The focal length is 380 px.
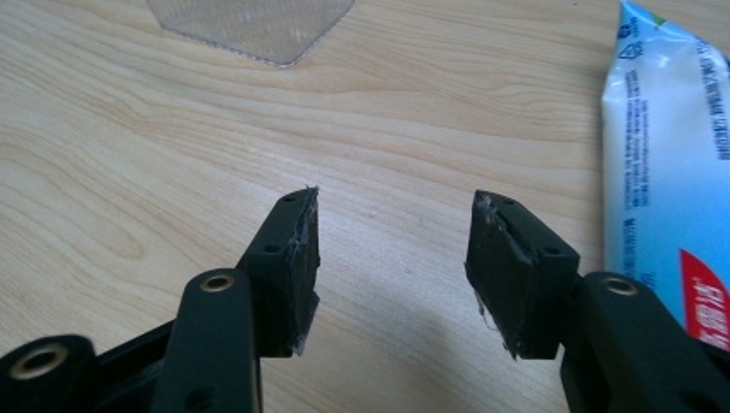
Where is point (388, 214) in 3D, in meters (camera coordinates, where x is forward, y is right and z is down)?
(0.151, 0.010, 0.003)

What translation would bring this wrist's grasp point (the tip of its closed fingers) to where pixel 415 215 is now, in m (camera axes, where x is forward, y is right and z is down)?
(0.038, 0.012, -0.003)

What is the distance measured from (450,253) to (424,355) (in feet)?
0.126

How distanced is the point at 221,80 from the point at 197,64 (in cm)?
2.2

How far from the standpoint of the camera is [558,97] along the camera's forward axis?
18.7cm

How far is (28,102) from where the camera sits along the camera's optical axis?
195 mm

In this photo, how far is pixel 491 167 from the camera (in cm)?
16.3

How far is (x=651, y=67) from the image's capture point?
0.526 ft

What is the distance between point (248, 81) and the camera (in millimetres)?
199

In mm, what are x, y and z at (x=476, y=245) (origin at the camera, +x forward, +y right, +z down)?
(99, 30, 10)

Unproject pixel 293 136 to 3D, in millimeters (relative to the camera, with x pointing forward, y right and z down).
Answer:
(176, -33, -33)

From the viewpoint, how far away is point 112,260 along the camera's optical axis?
0.144m

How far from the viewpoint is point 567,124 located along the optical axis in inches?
6.93

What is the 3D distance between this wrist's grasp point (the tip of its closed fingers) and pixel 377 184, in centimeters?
5.0

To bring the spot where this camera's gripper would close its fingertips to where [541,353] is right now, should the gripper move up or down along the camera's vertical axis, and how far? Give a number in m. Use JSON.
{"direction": "down", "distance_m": 0.024}

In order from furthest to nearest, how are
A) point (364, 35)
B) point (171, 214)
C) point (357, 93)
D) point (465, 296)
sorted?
point (364, 35), point (357, 93), point (171, 214), point (465, 296)

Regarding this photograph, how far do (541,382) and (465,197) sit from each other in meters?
0.072

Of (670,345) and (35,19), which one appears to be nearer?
(670,345)

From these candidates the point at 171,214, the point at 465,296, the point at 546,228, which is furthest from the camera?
the point at 171,214

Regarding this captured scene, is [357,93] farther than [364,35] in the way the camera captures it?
No

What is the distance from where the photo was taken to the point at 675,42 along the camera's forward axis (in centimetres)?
15.6

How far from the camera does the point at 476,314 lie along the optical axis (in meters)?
0.129

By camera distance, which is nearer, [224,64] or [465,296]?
[465,296]

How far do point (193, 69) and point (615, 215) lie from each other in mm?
213

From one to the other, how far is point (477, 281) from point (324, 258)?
62mm

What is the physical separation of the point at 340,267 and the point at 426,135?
76 mm

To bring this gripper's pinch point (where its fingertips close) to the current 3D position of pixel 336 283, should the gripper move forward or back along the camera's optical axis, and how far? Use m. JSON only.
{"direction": "forward", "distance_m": 0.024}
